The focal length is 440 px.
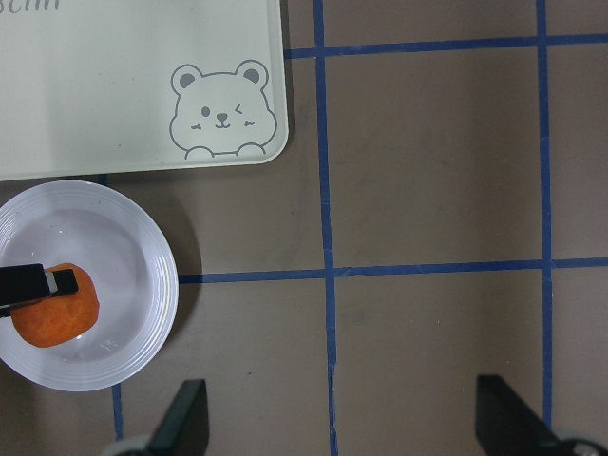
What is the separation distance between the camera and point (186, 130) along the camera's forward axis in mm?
477

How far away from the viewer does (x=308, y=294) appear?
1.605 feet

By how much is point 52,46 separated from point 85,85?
0.054m

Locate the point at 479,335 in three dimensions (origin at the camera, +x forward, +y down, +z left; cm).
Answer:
(48.8, 11.9, -19.1)

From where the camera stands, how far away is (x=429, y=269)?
1.588ft

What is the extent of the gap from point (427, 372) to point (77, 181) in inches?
16.76

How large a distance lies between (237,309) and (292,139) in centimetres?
19.7

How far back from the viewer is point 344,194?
18.91 inches

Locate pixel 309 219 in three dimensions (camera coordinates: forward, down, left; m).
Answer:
(0.483, -0.009, -0.003)

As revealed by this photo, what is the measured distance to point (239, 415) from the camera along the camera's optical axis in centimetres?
50.1

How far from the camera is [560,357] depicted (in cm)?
48.8

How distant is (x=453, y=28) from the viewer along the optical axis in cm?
46.5

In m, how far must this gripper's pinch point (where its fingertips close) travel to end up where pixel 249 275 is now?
0.337

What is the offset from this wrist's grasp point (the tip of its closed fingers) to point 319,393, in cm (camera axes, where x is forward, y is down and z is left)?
(33.7, 12.9, -0.4)

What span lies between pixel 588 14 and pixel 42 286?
0.581 m

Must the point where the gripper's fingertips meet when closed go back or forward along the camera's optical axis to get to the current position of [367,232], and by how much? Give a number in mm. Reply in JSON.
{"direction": "forward", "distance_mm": 323}

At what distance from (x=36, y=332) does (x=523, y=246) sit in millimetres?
485

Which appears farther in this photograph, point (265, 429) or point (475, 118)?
point (265, 429)

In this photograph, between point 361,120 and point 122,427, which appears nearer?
point 361,120

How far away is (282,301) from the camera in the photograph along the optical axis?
49.0 centimetres

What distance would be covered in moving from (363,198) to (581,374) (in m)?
0.313

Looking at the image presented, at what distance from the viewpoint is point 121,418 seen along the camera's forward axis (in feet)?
1.656

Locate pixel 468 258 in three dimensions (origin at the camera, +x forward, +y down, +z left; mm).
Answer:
(482, 34, -178)

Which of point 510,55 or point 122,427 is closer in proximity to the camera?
point 510,55

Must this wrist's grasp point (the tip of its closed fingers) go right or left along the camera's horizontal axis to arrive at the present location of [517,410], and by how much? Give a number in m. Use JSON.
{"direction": "right", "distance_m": 0.046}
